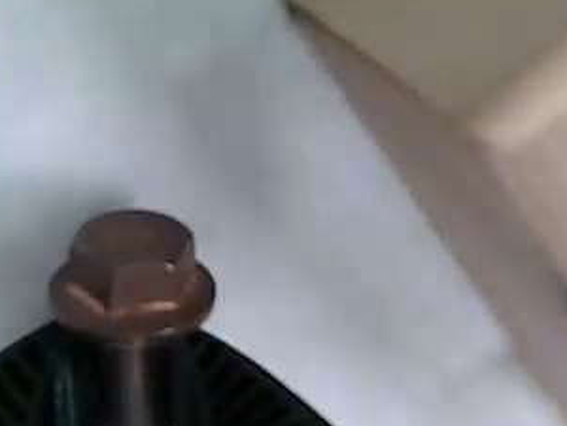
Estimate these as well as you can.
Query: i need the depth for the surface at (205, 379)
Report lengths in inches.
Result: Depth: 4.4 in.
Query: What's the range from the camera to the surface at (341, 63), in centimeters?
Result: Approximately 11.2 cm.
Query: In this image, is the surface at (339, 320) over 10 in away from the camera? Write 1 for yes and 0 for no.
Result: 0
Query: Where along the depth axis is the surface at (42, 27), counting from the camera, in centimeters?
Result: It's 11.2 cm away.
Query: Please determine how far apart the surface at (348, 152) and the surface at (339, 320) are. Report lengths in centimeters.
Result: That's roughly 2.8 cm.
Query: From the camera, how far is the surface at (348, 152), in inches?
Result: About 5.1 in.
